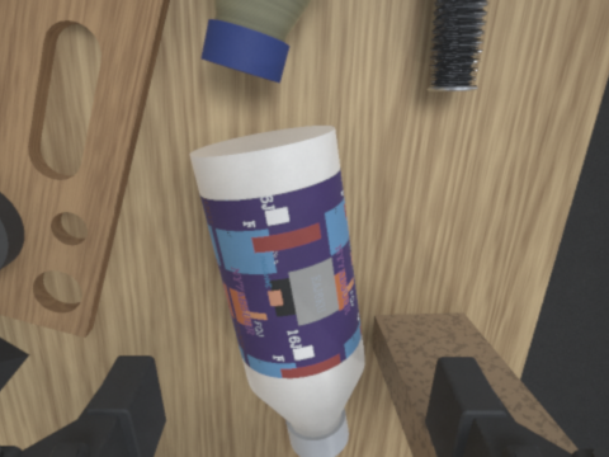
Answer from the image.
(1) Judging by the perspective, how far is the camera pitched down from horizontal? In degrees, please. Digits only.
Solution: 70
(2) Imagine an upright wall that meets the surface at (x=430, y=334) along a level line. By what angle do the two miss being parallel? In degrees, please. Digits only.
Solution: 0
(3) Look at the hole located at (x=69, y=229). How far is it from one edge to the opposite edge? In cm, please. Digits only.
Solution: 1.6
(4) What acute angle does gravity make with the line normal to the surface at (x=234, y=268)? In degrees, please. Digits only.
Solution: 41
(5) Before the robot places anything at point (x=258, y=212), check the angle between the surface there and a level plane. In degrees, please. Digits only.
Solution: 9
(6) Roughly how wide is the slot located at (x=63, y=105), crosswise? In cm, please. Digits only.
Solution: 2.2
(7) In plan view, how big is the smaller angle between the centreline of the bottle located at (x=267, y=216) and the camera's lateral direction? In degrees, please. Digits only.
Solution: 81
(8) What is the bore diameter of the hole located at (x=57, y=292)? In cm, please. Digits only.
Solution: 2.3
